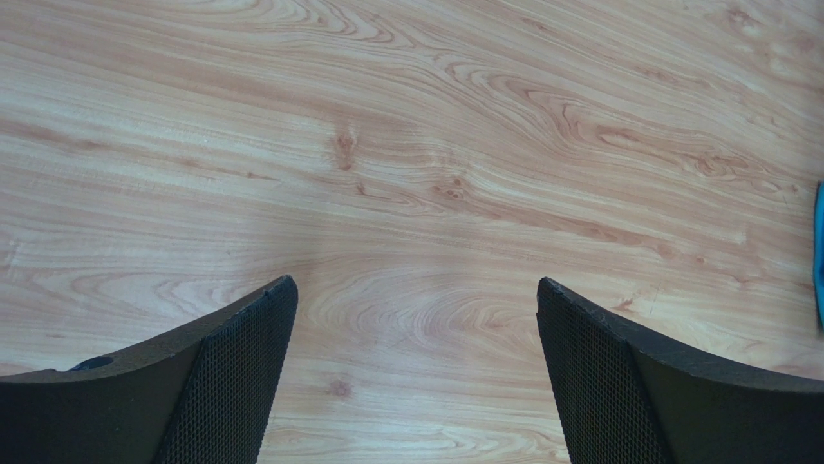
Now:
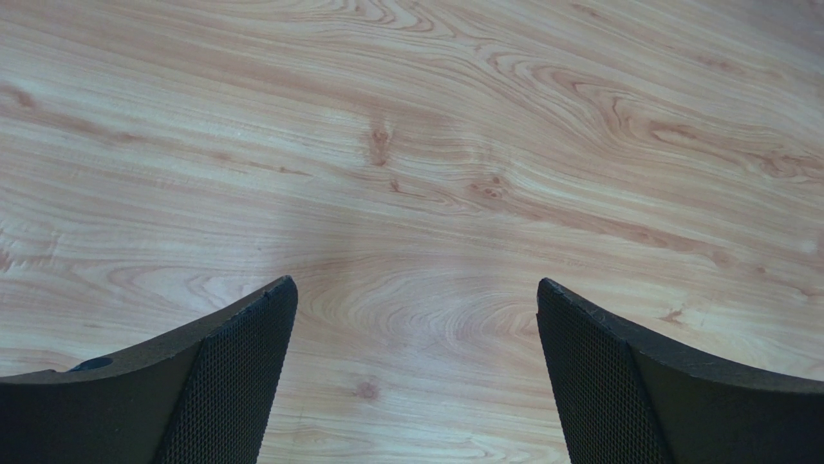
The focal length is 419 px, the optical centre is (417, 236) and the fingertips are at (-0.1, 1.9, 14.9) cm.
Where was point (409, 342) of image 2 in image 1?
[379, 339]
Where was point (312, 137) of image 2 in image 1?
[279, 143]
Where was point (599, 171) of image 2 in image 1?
[552, 172]
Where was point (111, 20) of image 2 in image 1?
[71, 29]
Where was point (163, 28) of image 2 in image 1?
[126, 36]
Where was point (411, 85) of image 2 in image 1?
[374, 93]
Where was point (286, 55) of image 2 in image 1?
[250, 64]
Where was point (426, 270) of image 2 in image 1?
[394, 269]
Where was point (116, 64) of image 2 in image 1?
[76, 71]
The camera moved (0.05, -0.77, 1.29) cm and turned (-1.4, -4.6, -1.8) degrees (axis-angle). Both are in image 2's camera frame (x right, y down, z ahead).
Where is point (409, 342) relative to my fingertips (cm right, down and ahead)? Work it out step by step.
Same point in image 1: (379, 339)
Lens distortion: small
Without the rotation = (379, 339) rotated by (1.4, 4.6, 1.8) degrees = (410, 327)
Parallax in y = 327 - 342 = -15 px
Pixels from centre = 327 - 236 = 91 px
Depth = (focal length × move down - pixels from centre × move ahead) / parallax = (419 × (-0.77) - 91 × 1.29) / (-15) = (-322.63 - 117.39) / (-15) = -440.02 / (-15) = 29.3 cm
Right of the camera = (x - centre x) × depth / focal length = (409 - 417) × 29.3 / 419 = -0.6 cm
Down from the camera = (y - centre y) × depth / focal length = (342 - 236) × 29.3 / 419 = 7.4 cm
Offset = (right, down, depth) - fingertips = (-0.6, 7.4, 29.3) - (-0.1, 1.9, 14.9) = (-0.5, 5.5, 14.4) cm
Is that point where the fingertips would close? no
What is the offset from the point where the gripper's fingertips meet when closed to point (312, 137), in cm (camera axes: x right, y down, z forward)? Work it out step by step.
Same point in image 1: (279, 143)
Lens distortion: small
Without the rotation = (279, 143) rotated by (1.4, 4.6, 1.8) degrees = (318, 131)
Parallax in x = 318 - 312 = 6 px, too small to triangulate
Estimated depth ≈ 28.3 cm
Right of the camera = (x - centre x) × depth / focal length = (312 - 417) × 28.3 / 419 = -7.1 cm
Down from the camera = (y - centre y) × depth / focal length = (137 - 236) × 28.3 / 419 = -6.7 cm
Offset = (right, down, depth) - fingertips = (-7.1, -6.7, 28.3) - (-0.1, 1.9, 14.9) = (-7.0, -8.6, 13.4) cm
Is that point where the fingertips would close? no
